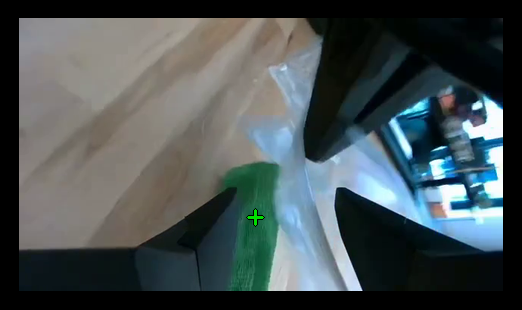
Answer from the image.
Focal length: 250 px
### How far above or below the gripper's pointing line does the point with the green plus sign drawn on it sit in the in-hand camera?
0.051 m down

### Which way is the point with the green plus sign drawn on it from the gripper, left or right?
Left

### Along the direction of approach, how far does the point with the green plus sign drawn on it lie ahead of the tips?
0.058 m

